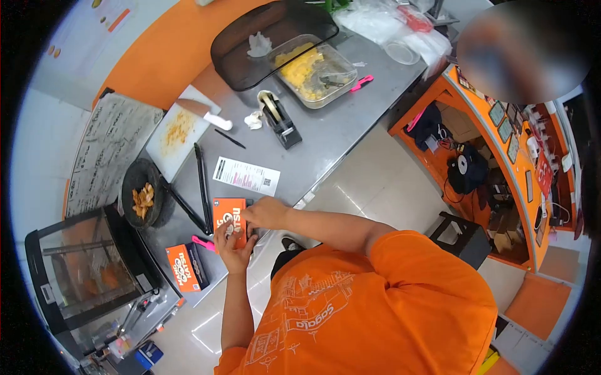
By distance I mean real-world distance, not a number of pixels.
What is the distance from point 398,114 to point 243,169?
1365 mm

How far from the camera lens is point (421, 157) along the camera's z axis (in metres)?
1.209

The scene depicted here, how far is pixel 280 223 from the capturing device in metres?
0.477

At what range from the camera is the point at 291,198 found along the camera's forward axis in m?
0.577

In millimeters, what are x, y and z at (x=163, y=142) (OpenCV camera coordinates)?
(-566, -188, 596)

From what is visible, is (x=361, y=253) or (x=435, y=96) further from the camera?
(x=435, y=96)

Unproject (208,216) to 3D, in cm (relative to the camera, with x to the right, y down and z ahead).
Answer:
(-31.9, 8.8, 57.3)

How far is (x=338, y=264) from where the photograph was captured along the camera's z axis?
0.412 meters

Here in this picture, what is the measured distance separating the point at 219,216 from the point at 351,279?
40.5 centimetres

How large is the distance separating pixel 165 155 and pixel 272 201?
499mm

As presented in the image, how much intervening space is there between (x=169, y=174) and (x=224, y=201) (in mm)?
303

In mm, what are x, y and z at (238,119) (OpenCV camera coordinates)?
(-231, -242, 606)

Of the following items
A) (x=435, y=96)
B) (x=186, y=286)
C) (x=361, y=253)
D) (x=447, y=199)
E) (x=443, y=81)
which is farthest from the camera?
(x=447, y=199)

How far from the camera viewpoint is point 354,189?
1.368 m

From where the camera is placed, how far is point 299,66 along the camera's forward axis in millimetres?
551

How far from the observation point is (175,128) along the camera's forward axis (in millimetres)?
598

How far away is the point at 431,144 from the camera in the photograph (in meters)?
1.140

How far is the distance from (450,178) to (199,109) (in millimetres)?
1601

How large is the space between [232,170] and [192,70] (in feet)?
1.835

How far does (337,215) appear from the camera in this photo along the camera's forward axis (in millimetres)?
435

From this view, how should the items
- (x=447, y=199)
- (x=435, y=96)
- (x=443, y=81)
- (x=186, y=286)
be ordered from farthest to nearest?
(x=447, y=199) > (x=435, y=96) > (x=443, y=81) > (x=186, y=286)
